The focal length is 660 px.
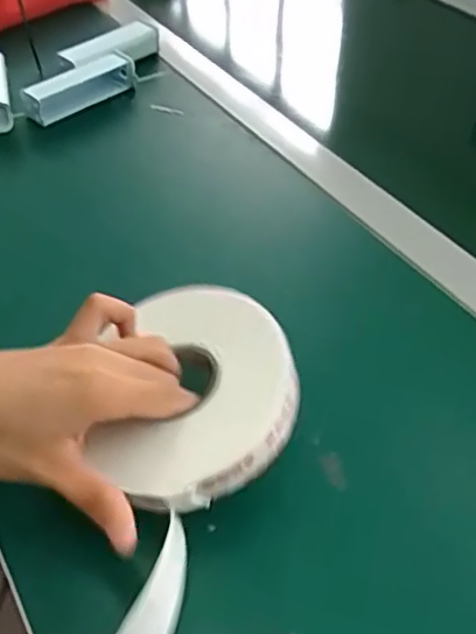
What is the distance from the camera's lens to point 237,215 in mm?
536

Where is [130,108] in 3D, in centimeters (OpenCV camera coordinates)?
(-9.5, -18.4, 57.5)

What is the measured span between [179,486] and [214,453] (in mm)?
20

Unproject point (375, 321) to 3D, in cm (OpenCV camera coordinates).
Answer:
(9.3, 0.2, 45.6)

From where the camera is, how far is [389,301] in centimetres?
45.2

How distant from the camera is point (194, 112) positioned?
1.912ft

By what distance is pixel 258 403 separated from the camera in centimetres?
30.6

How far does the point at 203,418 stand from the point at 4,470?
9.0 cm

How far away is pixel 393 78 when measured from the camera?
108.5cm

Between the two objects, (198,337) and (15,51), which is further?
(15,51)

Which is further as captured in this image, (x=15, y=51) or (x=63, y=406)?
(x=15, y=51)

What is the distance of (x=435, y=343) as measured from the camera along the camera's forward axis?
0.420 meters

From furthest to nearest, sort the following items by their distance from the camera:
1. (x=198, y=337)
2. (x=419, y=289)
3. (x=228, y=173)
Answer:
(x=228, y=173)
(x=419, y=289)
(x=198, y=337)

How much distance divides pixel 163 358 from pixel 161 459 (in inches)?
2.05

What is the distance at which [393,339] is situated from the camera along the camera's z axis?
0.440 m

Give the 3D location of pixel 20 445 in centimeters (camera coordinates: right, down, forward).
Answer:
(-9.3, 5.5, 28.1)

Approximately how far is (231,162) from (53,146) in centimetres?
15.8

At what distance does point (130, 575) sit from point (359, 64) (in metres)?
1.045

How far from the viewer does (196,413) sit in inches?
12.20

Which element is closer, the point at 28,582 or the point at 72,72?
the point at 28,582

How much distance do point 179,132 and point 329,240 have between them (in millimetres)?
175

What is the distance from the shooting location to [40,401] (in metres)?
0.280

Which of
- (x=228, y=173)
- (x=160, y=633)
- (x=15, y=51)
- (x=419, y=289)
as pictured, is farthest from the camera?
(x=15, y=51)
